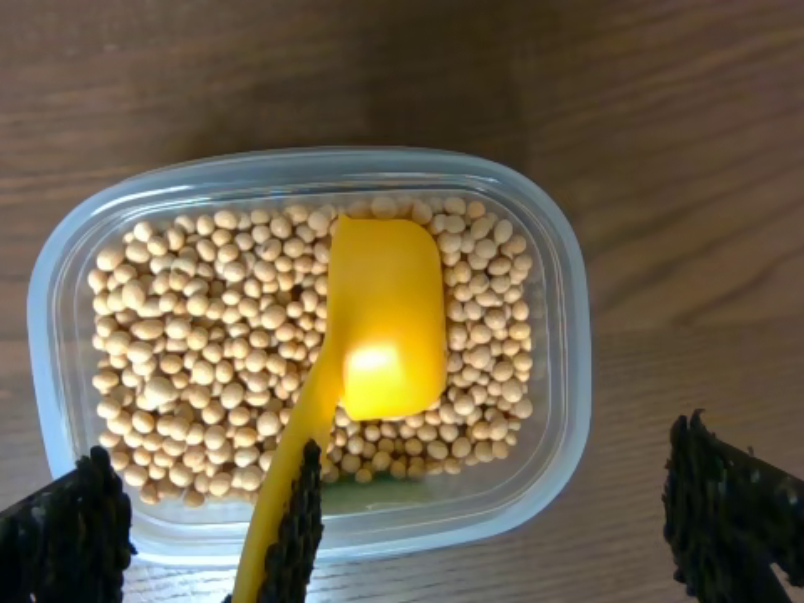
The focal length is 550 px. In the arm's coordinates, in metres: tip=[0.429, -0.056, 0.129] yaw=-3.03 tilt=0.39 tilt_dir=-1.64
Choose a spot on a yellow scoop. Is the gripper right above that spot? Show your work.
Yellow scoop: pixel (379, 365)
Where the gripper would land: (365, 410)
Gap right in the picture ≈ 0.004 m
Gap up in the picture ≈ 0.014 m
Picture right, in the arm's axes = (cos(yaw), sin(yaw)) = (cos(-3.03), sin(-3.03)) = (-0.994, -0.111)
Picture up, in the arm's axes = (-sin(yaw), cos(yaw)) = (0.111, -0.994)
Move = gap right × picture right + gap up × picture up = 0.004 × (-0.994, -0.111) + 0.014 × (0.111, -0.994) = (-0.002, -0.014) m
New position = tip + move = (0.429, -0.056) + (-0.002, -0.014) = (0.427, -0.070) m
Distance to move = √((-0.002)² + (-0.014)²) = 0.014 m
Lined up (within 0.02 m)? 0.014 < 0.02, so yes
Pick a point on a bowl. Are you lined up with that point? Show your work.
Bowl: pixel (391, 518)
Where the gripper would land: (365, 410)
Gap right in the picture ≈ 0.009 m
Gap up in the picture ≈ -0.035 m
Picture right, in the arm's axes = (cos(yaw), sin(yaw)) = (cos(-3.03), sin(-3.03)) = (-0.994, -0.111)
Picture up, in the arm's axes = (-sin(yaw), cos(yaw)) = (0.111, -0.994)
Move = gap right × picture right + gap up × picture up = 0.009 × (-0.994, -0.111) + (-0.035) × (0.111, -0.994) = (-0.013, 0.034) m
New position = tip + move = (0.429, -0.056) + (-0.013, 0.034) = (0.416, -0.022) m
Distance to move = √((-0.013)² + 0.034²) = 0.036 m
Lined up (within 0.02 m)? 0.036 ≥ 0.02, so no
